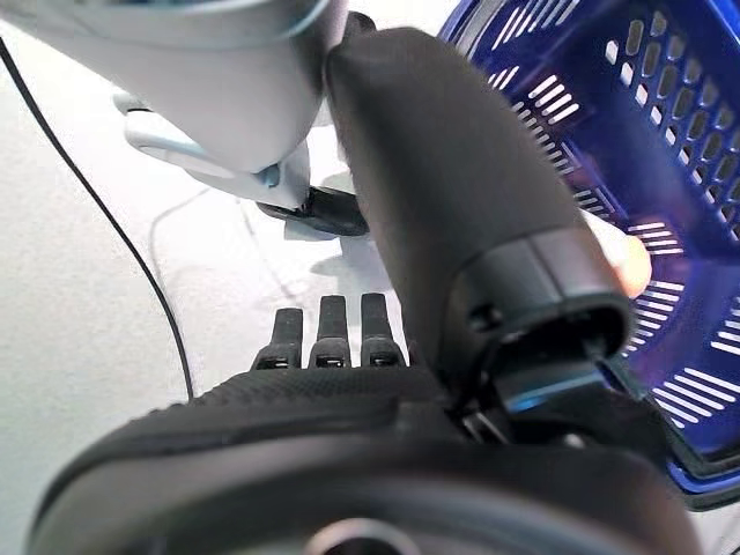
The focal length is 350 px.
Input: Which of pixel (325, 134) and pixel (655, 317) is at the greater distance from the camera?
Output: I think pixel (325, 134).
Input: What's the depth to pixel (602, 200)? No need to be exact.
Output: The camera is 0.50 m from pixel (602, 200).
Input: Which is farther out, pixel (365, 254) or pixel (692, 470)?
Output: Pixel (365, 254).
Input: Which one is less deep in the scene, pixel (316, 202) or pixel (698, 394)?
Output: Pixel (698, 394) sits closer.
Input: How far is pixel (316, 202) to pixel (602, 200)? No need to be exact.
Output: About 0.42 m, straight-line.
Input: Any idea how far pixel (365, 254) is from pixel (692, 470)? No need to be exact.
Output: I get 0.44 m.
